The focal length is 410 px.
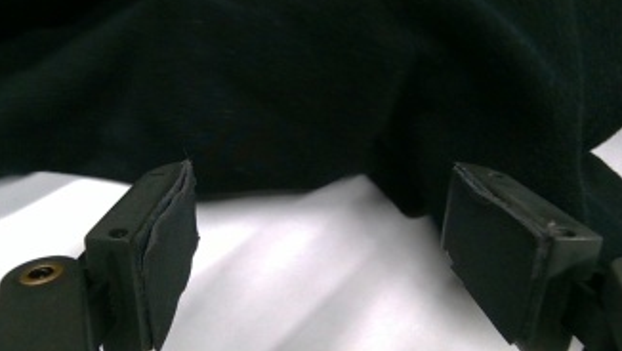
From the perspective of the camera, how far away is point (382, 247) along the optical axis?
0.172 m

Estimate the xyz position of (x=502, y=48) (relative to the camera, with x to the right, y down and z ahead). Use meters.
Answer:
(0.055, -0.036, 0.121)

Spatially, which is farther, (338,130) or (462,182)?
(338,130)

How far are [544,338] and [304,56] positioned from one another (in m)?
0.112

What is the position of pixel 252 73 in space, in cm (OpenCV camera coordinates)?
(-2.1, -3.7, 14.9)

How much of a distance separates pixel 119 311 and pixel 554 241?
74mm

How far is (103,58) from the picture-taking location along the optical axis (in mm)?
149

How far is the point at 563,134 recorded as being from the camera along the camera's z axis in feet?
0.410

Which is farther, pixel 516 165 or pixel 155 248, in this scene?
pixel 516 165

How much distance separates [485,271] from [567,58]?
3.81 inches

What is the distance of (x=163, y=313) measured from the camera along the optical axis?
0.076 meters

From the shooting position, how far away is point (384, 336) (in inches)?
5.97

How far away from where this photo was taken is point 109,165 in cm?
16.5

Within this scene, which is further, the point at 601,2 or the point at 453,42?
the point at 601,2

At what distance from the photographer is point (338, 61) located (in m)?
0.145

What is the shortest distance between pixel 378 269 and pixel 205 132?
87 millimetres

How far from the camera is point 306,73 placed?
150 mm

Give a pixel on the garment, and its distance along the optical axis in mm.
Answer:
(271, 71), 149 mm
